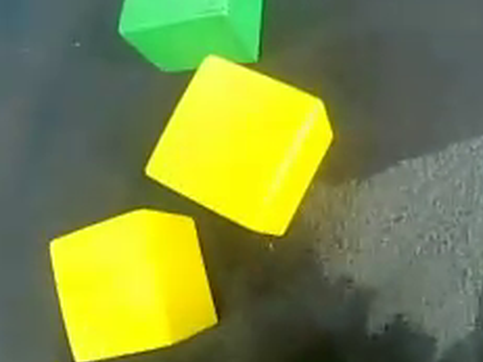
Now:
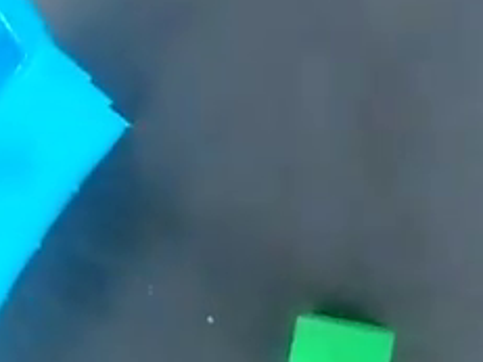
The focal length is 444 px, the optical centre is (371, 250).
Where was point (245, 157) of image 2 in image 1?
out of view
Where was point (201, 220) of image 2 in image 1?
out of view
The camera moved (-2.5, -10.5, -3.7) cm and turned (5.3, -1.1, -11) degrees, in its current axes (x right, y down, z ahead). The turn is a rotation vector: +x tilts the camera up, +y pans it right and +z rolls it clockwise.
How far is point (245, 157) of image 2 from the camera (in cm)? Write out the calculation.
In image 1: out of view, so can't triangulate
Depth ≈ 16.6 cm
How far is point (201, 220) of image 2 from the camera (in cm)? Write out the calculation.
In image 1: out of view, so can't triangulate
Depth ≈ 16.4 cm
